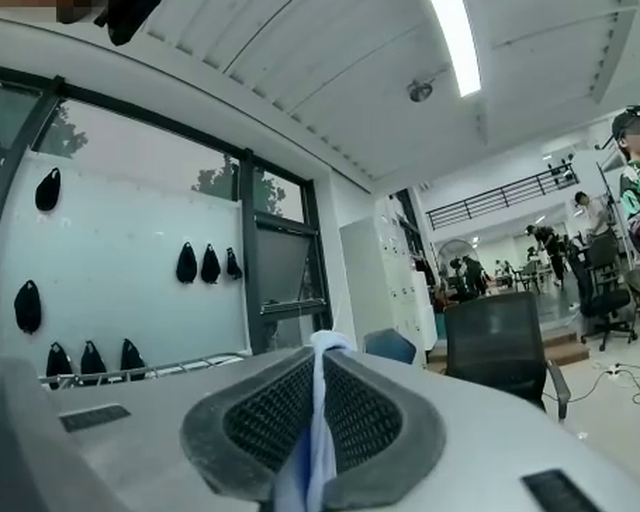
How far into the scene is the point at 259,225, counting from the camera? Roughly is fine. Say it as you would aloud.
One hundred eighty-five centimetres.
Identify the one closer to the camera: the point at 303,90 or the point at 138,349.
The point at 138,349.
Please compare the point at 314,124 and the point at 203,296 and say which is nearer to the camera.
The point at 203,296.
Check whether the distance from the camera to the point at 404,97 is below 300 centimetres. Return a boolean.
True
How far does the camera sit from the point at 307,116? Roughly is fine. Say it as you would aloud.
One hundred ninety-three centimetres.
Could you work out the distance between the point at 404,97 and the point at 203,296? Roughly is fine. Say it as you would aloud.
Two hundred fifty-four centimetres.
